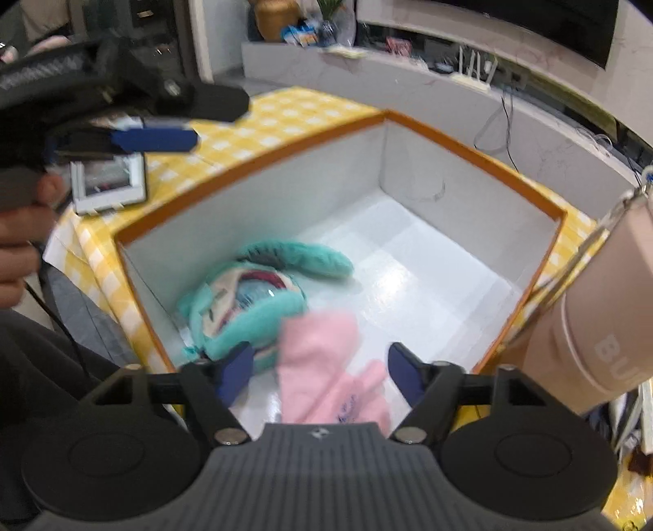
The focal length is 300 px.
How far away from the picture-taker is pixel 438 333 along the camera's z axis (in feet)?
0.797

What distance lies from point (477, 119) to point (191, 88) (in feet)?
4.499

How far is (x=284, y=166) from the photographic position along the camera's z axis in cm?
23.8

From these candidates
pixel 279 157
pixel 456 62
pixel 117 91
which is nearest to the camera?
pixel 117 91

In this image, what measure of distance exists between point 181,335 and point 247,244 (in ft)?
0.323

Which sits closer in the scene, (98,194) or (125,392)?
(125,392)

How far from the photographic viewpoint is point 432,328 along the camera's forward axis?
24.6 cm

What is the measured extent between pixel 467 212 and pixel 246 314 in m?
0.224

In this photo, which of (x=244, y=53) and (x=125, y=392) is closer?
(x=125, y=392)

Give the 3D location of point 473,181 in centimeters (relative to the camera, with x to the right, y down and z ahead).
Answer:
(14.1, -8.6, 25.1)

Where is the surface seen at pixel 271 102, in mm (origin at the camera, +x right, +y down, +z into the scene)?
(-101, -350, 552)

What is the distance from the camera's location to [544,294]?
0.477 ft

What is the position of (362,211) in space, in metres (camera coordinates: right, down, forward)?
(0.045, -0.069, 0.331)

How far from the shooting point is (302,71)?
4.993 ft

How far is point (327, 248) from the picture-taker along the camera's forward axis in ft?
0.857

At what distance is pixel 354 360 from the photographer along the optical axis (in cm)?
23.1

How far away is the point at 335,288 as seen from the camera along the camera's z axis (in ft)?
0.899

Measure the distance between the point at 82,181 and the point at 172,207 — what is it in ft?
0.931

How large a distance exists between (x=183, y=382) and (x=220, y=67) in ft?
7.979

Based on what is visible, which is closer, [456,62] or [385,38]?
[456,62]

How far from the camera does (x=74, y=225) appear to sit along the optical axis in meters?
0.346

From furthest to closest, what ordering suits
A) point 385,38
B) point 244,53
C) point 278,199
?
1. point 244,53
2. point 385,38
3. point 278,199

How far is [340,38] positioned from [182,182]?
1615mm
